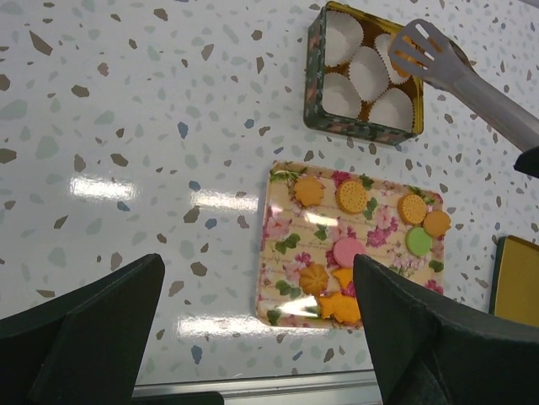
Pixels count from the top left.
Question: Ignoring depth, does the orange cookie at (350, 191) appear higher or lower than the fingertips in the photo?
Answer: higher

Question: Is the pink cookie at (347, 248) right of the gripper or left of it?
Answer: right

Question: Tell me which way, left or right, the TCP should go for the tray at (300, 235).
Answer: right

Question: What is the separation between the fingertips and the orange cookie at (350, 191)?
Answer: 34.2 centimeters

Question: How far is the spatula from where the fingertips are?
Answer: 24.9 centimeters

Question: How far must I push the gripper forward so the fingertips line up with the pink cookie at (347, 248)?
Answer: 17.5 centimeters

